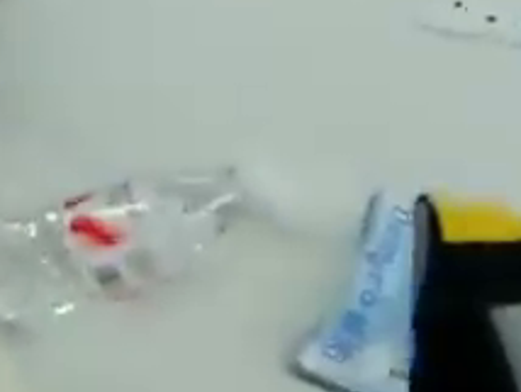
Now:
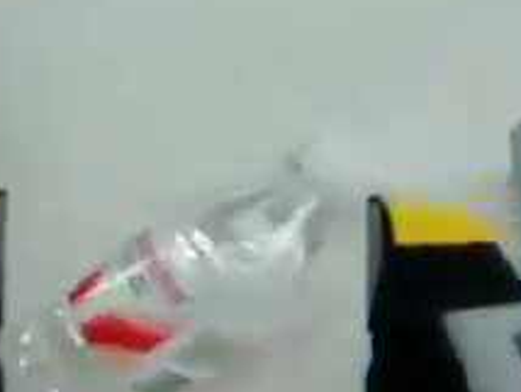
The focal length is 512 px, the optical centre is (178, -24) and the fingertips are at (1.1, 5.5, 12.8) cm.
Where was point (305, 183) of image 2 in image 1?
[230, 185]
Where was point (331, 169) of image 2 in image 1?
[250, 179]
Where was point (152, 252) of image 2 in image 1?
[129, 193]
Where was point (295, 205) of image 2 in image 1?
[215, 196]
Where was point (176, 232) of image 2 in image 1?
[142, 188]
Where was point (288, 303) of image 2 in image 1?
[196, 255]
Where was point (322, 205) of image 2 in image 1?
[236, 202]
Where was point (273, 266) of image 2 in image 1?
[193, 228]
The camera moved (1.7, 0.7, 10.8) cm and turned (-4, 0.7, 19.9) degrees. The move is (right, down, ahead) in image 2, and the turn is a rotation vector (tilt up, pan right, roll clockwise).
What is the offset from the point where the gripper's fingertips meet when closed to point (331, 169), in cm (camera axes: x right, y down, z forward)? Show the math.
Match in image 1: (250, 179)
Lens distortion: significant, but it mostly cancels in the depth
With the camera's turn undone = (250, 179) rotated by (4, -0.7, -19.9) degrees = (299, 105)
Shift in y = 105 - 169 = -64 px
Pixels from centre = 105 - (-24) = 129 px
Depth = (focal length · move down - pixels from centre · move ahead) / shift = (512 · 0.7 - 129 · 10.8) / (-64) = (358.4 - 1393.2) / (-64) = -1034.8 / (-64) = 16.2 cm
Right of the camera ≈ 5.2 cm
Down from the camera ≈ 6.6 cm
From the fingertips = (right, down, depth) - fingertips = (5.2, 6.6, 16.2) - (1.1, 5.5, 12.8) = (4.1, 1.1, 3.4) cm
Would the fingertips close on that exact spot? no
